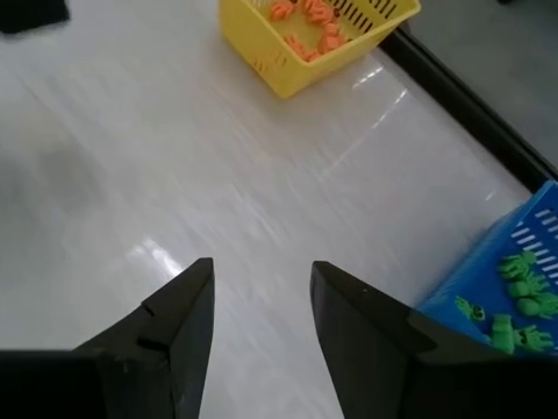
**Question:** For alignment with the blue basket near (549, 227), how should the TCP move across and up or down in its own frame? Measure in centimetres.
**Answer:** right: 24.3, then down: 6.0

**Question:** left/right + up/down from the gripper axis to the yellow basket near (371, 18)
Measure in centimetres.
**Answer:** right: 12.7, then up: 10.3

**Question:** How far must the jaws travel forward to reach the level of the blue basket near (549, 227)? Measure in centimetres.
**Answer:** 17.7

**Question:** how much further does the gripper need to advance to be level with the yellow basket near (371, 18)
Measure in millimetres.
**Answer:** 307

